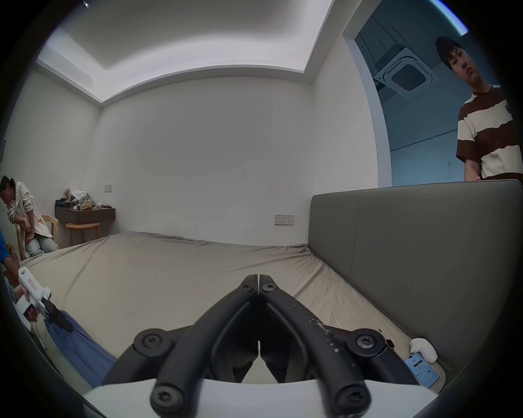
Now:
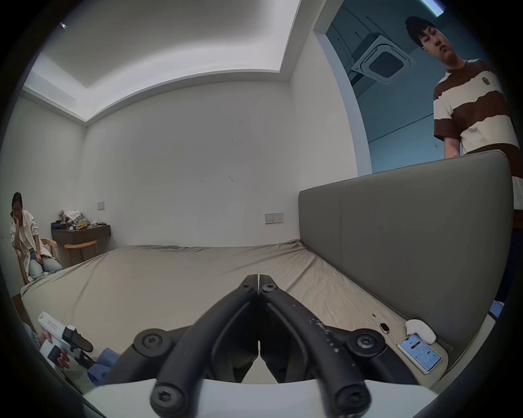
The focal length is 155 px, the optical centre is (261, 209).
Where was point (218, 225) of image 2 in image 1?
[226, 220]
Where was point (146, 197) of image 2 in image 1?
[155, 185]
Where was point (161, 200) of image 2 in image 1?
[170, 189]
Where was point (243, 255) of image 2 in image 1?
[249, 254]
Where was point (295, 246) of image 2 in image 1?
[302, 251]
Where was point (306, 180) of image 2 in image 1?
[321, 185]
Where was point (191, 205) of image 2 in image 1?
[201, 197]
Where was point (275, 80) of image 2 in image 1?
[299, 80]
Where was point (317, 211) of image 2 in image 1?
[330, 218]
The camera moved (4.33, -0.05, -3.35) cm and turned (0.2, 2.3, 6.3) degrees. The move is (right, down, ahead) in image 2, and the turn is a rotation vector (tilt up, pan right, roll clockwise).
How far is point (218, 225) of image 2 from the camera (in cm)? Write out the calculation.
Match in image 1: (226, 220)
Lens distortion: small
Without the rotation = (226, 220) rotated by (-0.2, -2.3, -6.3) degrees = (221, 225)
Shift in x = 221 - 218 = 3 px, too small to triangulate
Depth ≈ 143.4 cm
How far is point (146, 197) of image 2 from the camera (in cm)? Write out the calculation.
Match in image 1: (155, 185)
Lens distortion: too large to triangulate
Depth ≈ 134.7 cm
